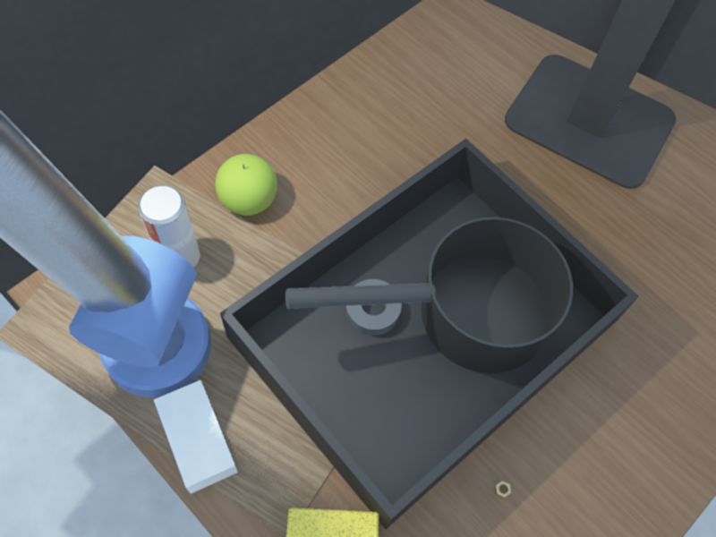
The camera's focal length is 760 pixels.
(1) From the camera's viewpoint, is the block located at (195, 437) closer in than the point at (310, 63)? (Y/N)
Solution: Y.
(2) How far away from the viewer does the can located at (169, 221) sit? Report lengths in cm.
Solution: The depth is 86.8 centimeters.
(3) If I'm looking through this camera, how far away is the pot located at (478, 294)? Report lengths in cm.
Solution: 98.1 centimeters.
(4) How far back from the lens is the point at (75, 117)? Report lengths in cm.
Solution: It's about 109.9 centimeters away.
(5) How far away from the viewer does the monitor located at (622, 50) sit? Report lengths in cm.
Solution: 96.4 centimeters or so.
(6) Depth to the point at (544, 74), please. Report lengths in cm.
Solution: 115.4 centimeters or so.
